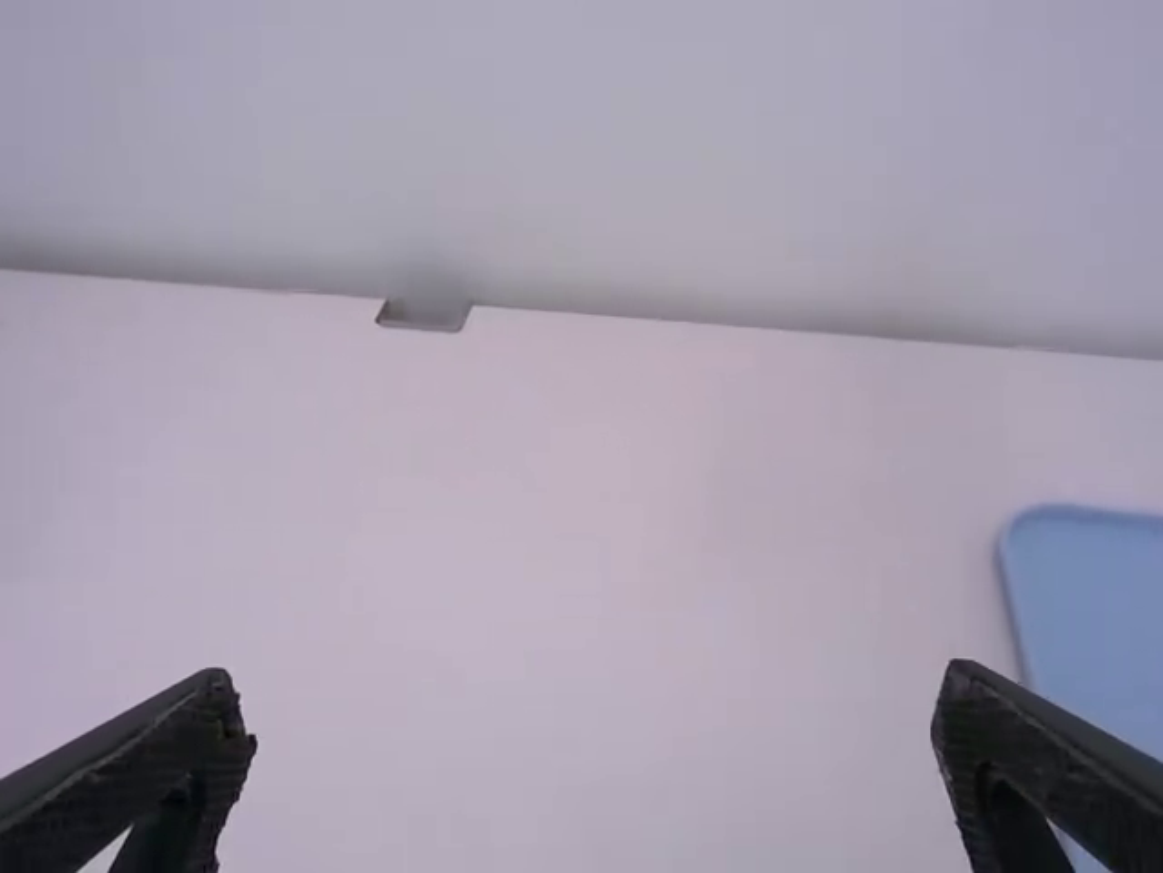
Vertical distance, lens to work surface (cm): 31.5
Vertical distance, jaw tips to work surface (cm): 22.1
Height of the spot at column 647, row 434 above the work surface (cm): 0.0
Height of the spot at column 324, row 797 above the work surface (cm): 0.0
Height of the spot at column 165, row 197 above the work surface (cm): 6.0
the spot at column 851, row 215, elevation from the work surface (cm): 7.3
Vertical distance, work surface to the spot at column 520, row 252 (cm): 3.1
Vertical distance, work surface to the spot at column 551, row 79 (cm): 14.8
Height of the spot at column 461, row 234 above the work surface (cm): 4.3
